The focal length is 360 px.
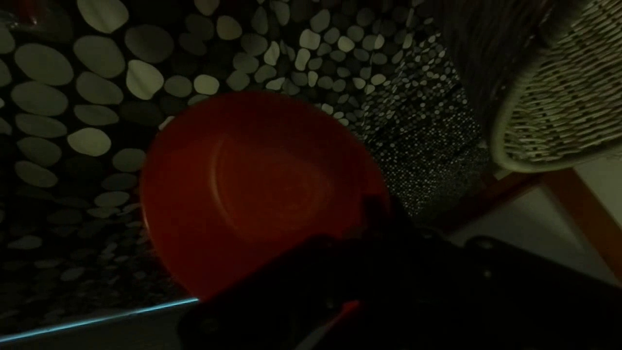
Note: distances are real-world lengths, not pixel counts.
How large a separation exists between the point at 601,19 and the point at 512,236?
0.922 m

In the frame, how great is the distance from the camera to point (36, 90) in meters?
0.348

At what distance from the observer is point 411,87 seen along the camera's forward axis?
1.888ft

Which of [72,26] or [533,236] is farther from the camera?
[533,236]

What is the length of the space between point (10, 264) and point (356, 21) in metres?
0.676

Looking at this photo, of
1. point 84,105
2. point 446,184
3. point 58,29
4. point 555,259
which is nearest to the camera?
point 58,29

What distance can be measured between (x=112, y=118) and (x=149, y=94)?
5.5cm

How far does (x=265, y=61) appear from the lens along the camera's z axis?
0.421 m

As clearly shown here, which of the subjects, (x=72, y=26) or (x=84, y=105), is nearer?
(x=72, y=26)

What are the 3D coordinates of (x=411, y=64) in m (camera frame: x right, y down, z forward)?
(0.144, -0.164, 0.525)

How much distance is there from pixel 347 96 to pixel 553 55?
269 mm

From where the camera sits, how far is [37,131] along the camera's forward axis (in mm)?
389

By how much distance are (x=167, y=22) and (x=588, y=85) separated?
1.254ft

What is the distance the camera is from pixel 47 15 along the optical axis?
0.975 ft

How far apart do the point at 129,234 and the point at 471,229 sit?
3.380 feet

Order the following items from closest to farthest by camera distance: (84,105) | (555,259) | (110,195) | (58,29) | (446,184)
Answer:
(58,29) → (84,105) → (110,195) → (446,184) → (555,259)

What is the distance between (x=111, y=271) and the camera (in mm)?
764

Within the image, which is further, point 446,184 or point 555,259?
point 555,259

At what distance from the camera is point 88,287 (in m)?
0.792

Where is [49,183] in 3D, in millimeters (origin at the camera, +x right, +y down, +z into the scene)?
(-344, 10, 464)

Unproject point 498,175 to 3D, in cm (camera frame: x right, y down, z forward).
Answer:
(56.9, -0.3, 110.1)

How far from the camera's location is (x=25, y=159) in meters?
0.417

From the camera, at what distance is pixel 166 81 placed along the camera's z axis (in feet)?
1.297
